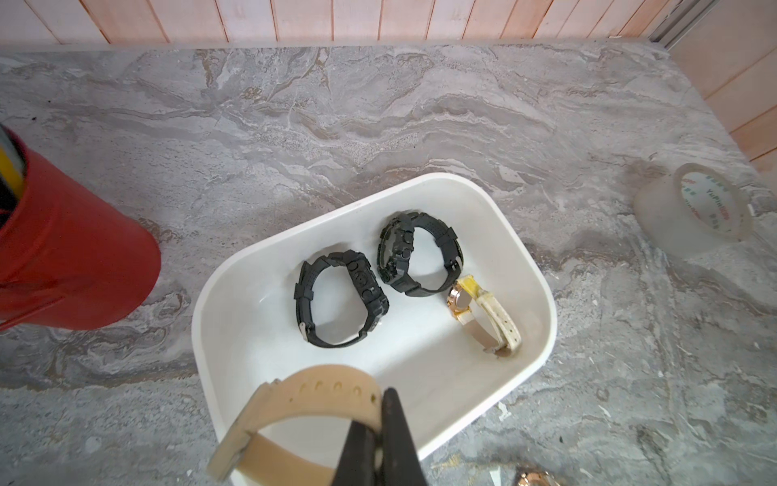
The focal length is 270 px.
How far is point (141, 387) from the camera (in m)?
0.206
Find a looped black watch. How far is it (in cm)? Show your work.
Location: (352, 258)
Endpoints: (296, 313), (379, 286)
Apparent span = √((379 − 296)² + (313 − 286)²) = 87 px
Physical span ≈ 6.9 cm
Distance = focal length × physical span ÷ apparent span = 270 × 6.9 ÷ 87 = 21.4 cm
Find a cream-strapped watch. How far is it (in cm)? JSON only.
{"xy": [465, 292], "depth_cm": 24.2}
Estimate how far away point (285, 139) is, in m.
0.297
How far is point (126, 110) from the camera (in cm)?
28.1
